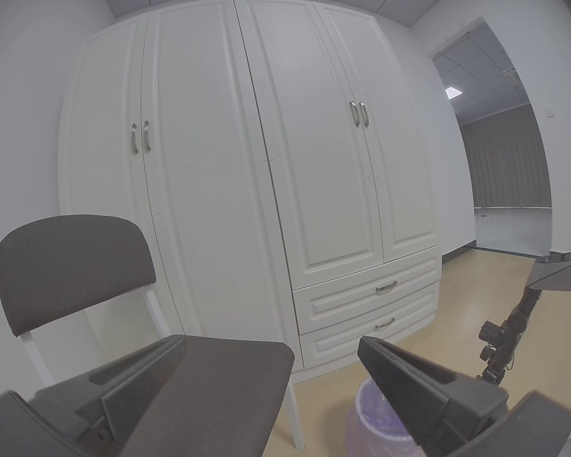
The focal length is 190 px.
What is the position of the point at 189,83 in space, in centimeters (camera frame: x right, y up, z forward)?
(-32.1, 51.7, 52.9)

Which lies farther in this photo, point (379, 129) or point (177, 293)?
point (379, 129)

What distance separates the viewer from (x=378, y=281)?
71.4 centimetres

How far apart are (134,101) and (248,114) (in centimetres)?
42.1

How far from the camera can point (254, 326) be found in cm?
60.4

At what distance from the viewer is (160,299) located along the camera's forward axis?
1.727ft

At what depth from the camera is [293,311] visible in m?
0.636

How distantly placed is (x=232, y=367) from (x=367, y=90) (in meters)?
1.049

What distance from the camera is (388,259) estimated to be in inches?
28.70

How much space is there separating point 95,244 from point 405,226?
1039mm

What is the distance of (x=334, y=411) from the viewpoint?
493mm

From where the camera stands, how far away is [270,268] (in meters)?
0.613

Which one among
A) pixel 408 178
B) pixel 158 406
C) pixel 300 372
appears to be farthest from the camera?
pixel 408 178

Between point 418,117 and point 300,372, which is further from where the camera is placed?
point 418,117

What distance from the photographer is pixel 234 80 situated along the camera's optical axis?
0.566 meters

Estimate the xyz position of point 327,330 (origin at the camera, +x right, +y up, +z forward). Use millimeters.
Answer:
(169, -393, 673)

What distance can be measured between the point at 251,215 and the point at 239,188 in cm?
9.5

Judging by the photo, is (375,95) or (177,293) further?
(375,95)

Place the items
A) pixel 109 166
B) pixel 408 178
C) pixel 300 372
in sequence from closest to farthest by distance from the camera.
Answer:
1. pixel 109 166
2. pixel 300 372
3. pixel 408 178

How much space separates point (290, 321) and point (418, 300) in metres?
0.658

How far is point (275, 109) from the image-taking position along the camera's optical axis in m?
0.604

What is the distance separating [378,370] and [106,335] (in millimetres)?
881

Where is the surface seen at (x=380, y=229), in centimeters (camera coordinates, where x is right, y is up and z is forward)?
(37.7, 0.2, 71.6)
